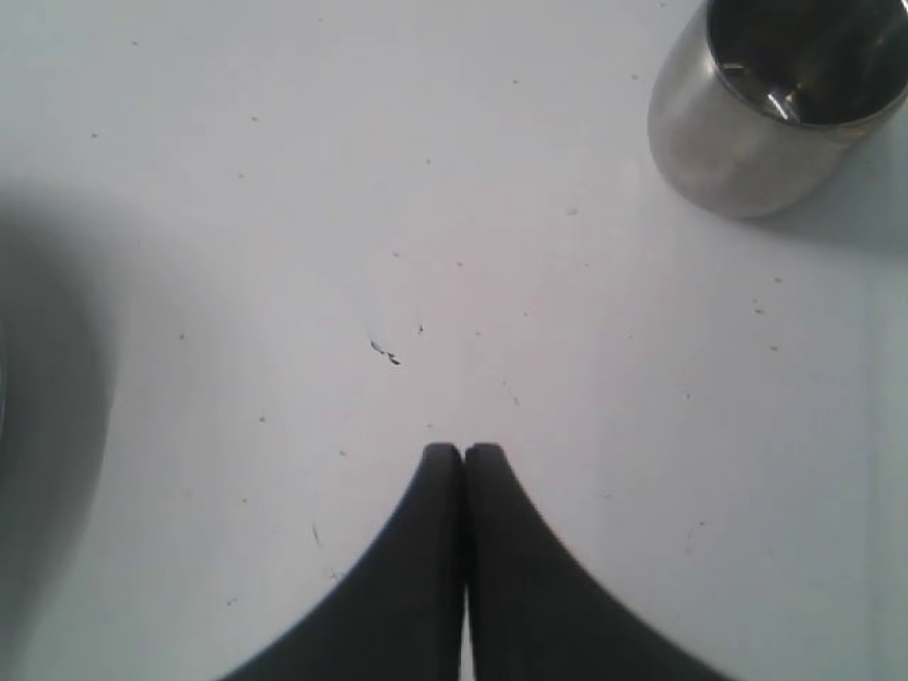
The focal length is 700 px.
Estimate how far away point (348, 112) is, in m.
0.30
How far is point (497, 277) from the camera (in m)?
0.27
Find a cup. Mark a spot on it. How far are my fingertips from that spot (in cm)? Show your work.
Where the fingertips would meet: pixel (461, 495), depth ≈ 12.0 cm
Cup: pixel (771, 85), depth ≈ 26.9 cm
Forward = object depth - fingertip depth = 26.9 - 12.0 = 14.9 cm
Right of the fingertips ≈ 12.0 cm
Down from the fingertips ≈ -11.7 cm
Straight-line distance = √(forward² + right² + down²) = √(14.9² + 12.0² + (-11.7)²) = 22.4 cm
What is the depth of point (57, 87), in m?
0.31
